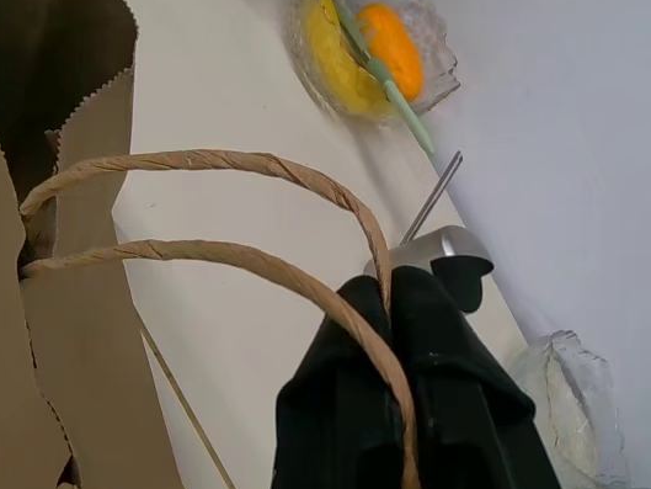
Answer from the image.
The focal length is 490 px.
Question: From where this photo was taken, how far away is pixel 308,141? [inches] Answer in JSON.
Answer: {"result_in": 17.0}

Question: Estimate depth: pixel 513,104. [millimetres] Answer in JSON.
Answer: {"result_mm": 532}

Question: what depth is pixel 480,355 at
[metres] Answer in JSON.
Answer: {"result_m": 0.065}

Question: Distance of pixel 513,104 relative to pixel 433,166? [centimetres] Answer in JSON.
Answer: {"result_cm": 11.5}

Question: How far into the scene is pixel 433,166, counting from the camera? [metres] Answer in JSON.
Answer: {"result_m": 0.596}

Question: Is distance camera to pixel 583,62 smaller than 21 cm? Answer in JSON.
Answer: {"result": false}

